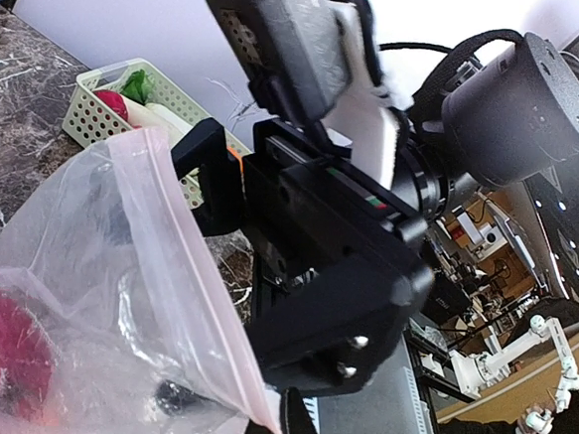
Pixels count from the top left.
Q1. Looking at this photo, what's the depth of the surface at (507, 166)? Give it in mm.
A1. roughly 130 millimeters

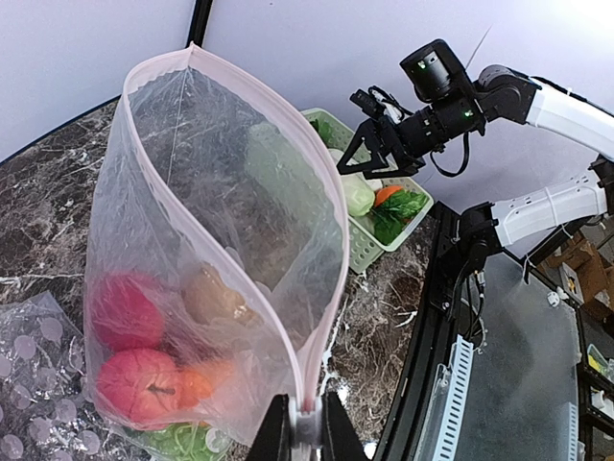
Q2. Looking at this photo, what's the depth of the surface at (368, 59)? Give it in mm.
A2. roughly 606 millimeters

